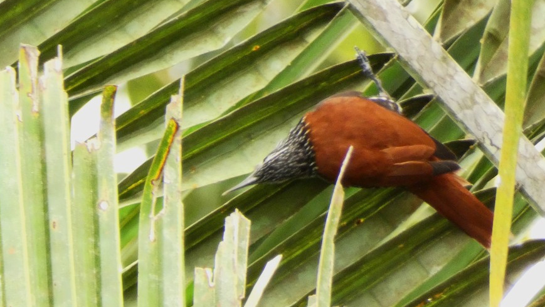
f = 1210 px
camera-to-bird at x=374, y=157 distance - 95.5 cm
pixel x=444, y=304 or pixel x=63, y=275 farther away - Pixel x=444, y=304
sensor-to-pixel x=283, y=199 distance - 91.4 cm
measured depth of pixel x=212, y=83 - 86.7 cm
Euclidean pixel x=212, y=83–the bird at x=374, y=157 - 16.0 cm
